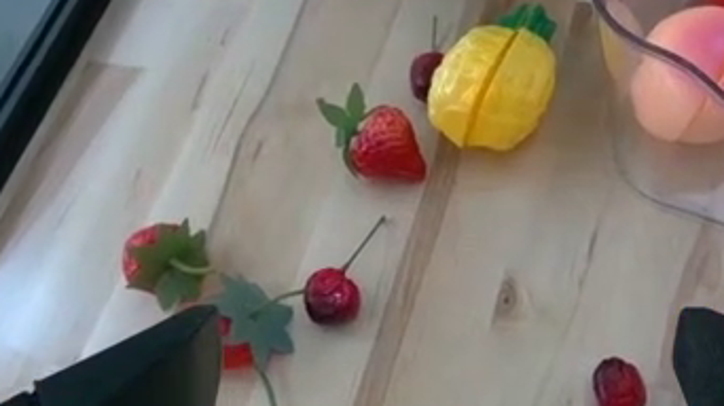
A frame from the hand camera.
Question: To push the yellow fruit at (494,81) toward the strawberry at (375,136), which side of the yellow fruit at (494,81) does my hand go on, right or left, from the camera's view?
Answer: right

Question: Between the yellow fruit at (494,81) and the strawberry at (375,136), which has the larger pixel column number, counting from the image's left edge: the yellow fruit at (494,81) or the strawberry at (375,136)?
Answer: the yellow fruit

